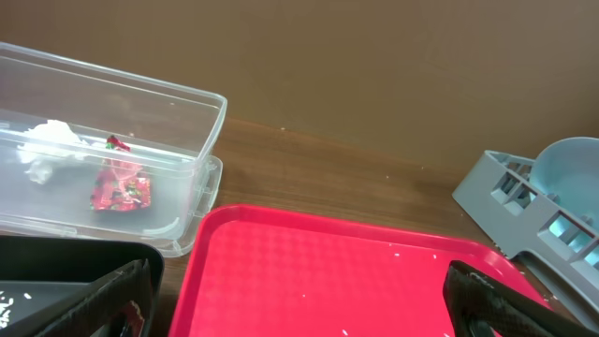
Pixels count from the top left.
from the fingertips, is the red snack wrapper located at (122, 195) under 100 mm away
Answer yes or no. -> no
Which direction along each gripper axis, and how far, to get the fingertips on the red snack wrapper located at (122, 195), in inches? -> 6 in left, 3 in down and 6 in forward.
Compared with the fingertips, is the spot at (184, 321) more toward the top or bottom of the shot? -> Bottom.
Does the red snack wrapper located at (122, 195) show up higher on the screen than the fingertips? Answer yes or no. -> Yes.
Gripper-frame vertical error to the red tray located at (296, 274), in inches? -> 6 in down.
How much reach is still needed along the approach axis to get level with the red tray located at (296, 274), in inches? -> 6 in forward.
